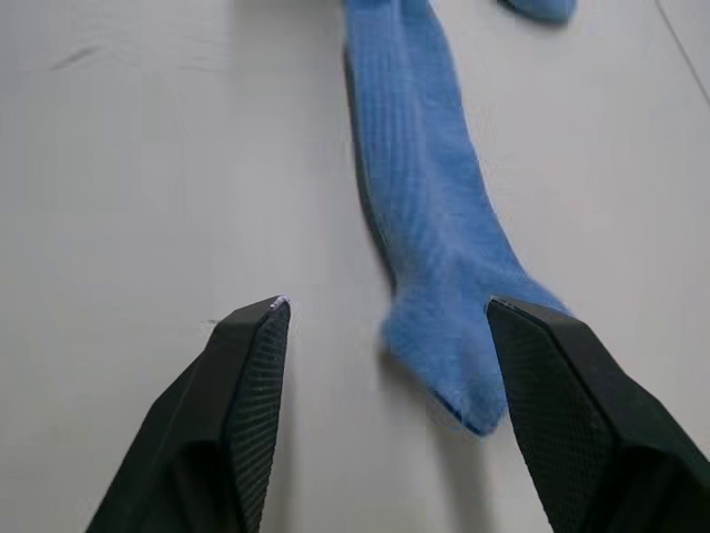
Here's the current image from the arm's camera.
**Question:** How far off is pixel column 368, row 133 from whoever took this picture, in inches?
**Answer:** 6.4 inches

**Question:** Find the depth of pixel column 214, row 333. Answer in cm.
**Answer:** 7.7 centimetres

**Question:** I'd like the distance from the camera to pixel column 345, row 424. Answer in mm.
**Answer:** 125 millimetres

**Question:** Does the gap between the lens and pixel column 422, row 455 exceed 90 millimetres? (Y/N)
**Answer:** Y

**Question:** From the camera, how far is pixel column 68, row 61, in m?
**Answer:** 0.153 metres

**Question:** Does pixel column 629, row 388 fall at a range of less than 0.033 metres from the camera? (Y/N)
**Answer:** N

